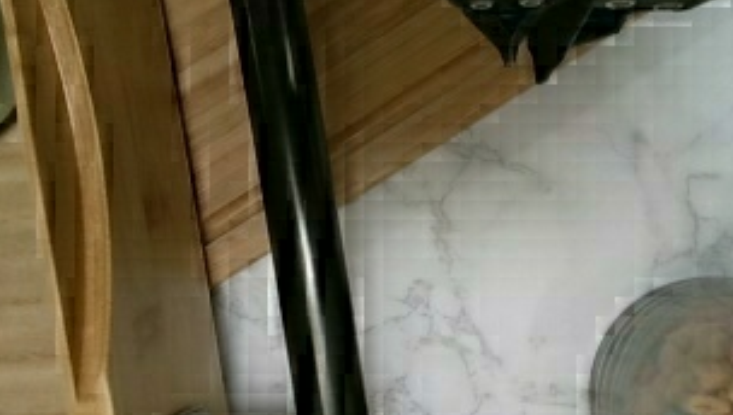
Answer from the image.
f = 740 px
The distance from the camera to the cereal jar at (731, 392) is 203 mm.
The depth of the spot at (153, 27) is 270 mm.
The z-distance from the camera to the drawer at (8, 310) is 289 mm.
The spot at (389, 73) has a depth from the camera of 288 mm.
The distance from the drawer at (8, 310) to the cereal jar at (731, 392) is 252 mm.
